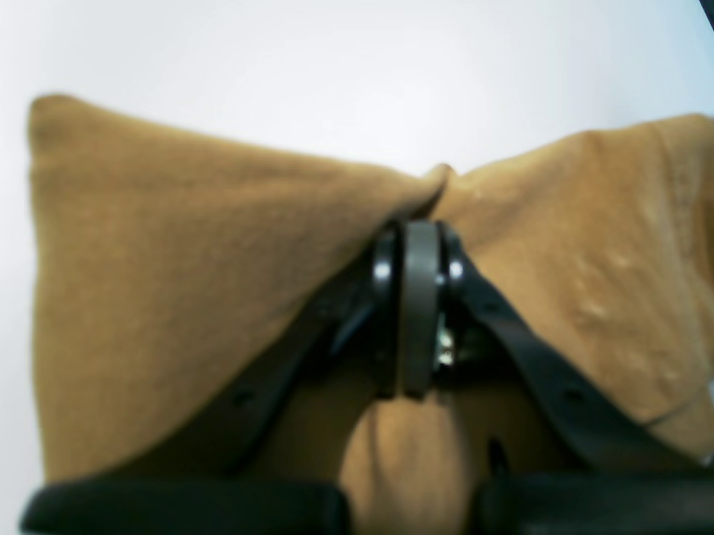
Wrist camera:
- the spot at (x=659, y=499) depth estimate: 36mm
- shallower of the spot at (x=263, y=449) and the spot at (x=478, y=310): the spot at (x=263, y=449)
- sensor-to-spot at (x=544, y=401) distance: 59mm
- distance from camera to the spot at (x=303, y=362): 76mm
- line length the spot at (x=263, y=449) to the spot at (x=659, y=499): 50mm
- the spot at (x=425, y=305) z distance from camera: 94mm
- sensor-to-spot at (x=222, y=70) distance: 126mm
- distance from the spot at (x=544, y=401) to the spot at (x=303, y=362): 42mm
